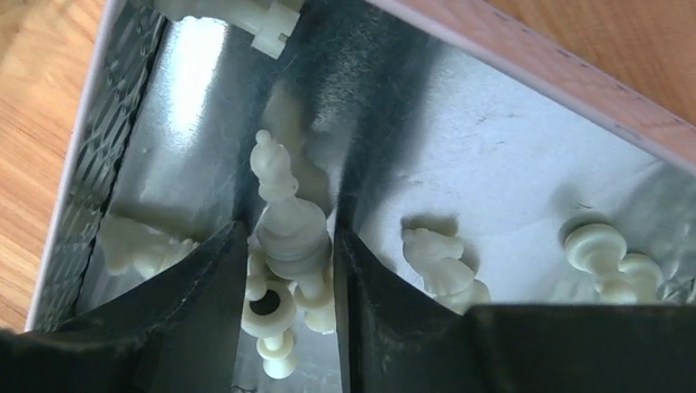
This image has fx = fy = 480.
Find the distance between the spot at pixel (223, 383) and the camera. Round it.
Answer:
Roughly 11 centimetres.
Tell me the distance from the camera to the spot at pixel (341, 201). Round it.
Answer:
Roughly 14 centimetres.
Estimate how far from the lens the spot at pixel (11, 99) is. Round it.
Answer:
Roughly 13 centimetres.
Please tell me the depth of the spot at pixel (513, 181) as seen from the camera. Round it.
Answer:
Roughly 14 centimetres.
